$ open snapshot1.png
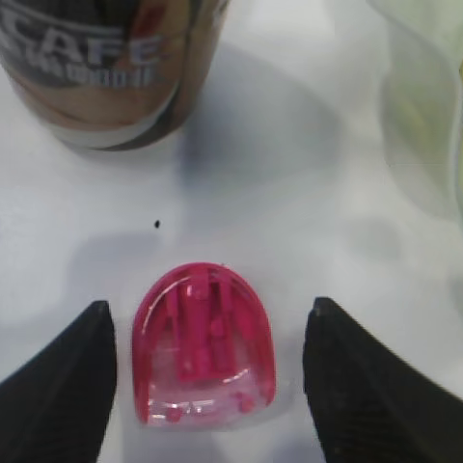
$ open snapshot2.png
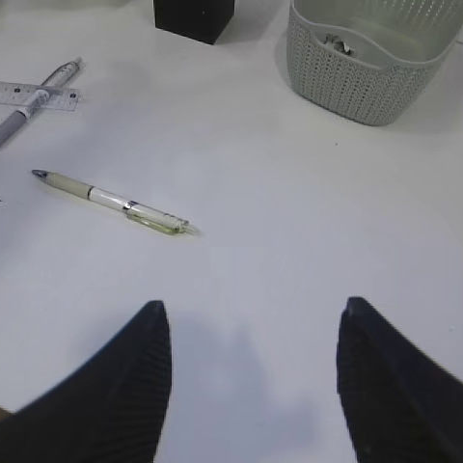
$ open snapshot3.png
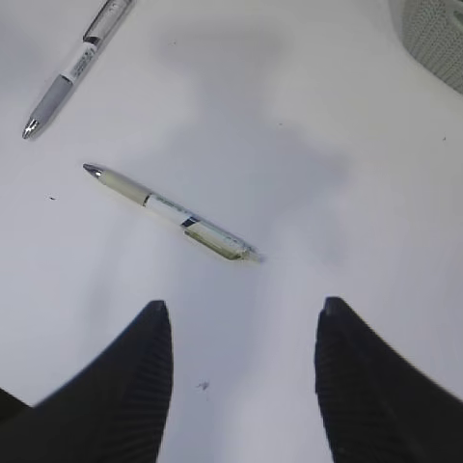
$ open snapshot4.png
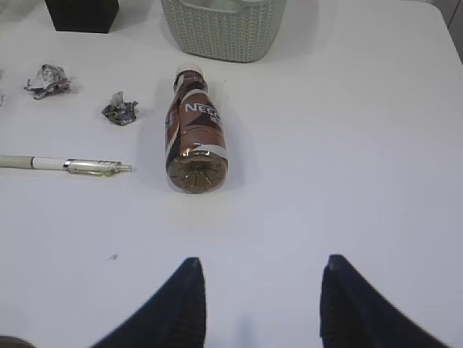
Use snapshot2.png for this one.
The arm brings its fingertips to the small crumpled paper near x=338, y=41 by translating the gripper 82 mm right, 37 mm up and 344 mm forward.
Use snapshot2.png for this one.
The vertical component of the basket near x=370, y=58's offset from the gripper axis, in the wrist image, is 24 mm up.
